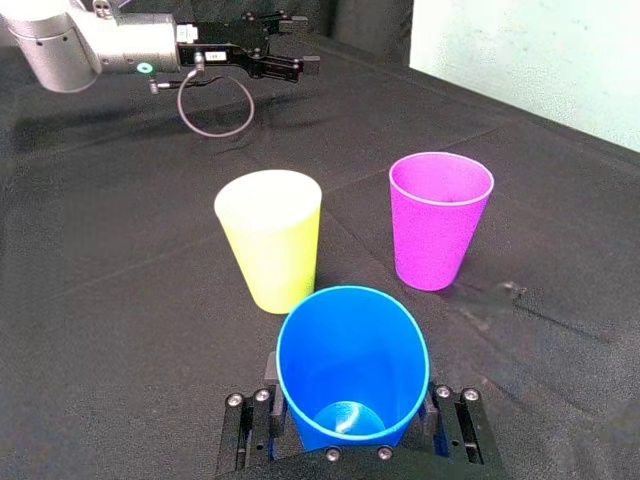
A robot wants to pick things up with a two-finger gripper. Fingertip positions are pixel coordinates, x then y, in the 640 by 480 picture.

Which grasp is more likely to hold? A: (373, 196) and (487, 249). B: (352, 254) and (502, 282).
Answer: A

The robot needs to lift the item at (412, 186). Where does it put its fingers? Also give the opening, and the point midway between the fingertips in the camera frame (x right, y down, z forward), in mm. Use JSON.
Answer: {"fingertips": [[371, 203], [500, 222]], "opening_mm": 85, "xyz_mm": [74, -23, 265]}

